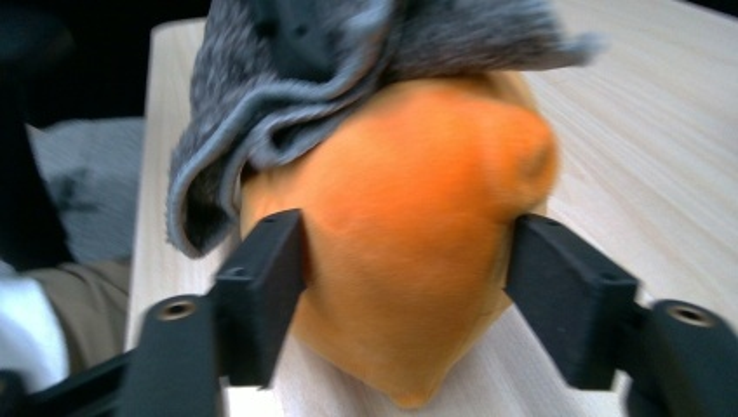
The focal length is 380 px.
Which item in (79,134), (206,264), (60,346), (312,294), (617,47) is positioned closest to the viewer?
(312,294)

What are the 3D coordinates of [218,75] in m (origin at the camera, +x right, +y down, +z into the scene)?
(-0.051, -0.046, 0.129)

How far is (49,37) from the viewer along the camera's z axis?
0.950 feet

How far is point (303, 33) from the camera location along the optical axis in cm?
10.4

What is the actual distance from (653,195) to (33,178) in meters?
0.518

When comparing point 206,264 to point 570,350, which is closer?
point 570,350

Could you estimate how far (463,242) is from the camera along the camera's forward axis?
0.085m

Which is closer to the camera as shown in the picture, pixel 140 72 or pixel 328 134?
pixel 328 134

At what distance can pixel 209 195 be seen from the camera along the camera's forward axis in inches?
5.51

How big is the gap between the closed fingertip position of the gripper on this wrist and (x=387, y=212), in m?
0.031

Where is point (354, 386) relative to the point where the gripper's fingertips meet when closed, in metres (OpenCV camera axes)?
(-0.015, 0.065, 0.039)

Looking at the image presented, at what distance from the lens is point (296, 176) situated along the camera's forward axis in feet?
0.314

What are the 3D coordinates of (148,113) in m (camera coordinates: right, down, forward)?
(-0.176, -0.076, 0.301)

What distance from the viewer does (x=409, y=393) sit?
10.8 cm

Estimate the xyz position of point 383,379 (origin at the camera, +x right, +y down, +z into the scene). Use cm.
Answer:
(0.4, 4.8, 10.6)

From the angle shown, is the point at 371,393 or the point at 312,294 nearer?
the point at 312,294

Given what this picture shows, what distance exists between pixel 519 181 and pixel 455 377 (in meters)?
0.102

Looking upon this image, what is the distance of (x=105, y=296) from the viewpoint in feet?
0.873

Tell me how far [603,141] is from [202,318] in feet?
0.932

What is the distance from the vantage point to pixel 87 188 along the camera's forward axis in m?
1.224

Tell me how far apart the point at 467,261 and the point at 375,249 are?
22 mm

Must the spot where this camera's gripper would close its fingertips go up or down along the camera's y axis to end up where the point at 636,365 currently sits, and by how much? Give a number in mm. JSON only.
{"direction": "down", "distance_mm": 21}

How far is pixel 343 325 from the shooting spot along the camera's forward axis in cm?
9.5

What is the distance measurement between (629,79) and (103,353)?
45.6cm

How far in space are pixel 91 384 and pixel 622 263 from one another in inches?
8.54

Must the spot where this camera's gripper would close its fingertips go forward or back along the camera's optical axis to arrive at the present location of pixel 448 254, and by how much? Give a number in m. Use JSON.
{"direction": "back", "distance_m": 0.027}

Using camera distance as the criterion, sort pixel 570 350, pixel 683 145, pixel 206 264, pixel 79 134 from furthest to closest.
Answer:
pixel 79 134 → pixel 683 145 → pixel 206 264 → pixel 570 350
